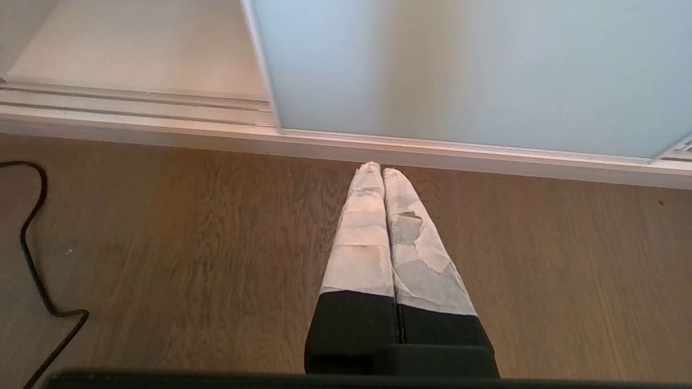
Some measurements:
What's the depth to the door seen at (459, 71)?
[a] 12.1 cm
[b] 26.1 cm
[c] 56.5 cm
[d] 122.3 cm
[c] 56.5 cm
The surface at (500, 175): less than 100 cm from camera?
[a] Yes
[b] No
[a] Yes
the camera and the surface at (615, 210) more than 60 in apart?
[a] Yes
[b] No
[b] No
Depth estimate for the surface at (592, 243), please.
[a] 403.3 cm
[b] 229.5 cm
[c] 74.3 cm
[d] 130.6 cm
[c] 74.3 cm
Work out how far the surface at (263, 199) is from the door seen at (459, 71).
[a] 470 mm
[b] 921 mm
[a] 470 mm
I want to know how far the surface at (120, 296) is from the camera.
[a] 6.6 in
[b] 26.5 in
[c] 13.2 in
[b] 26.5 in
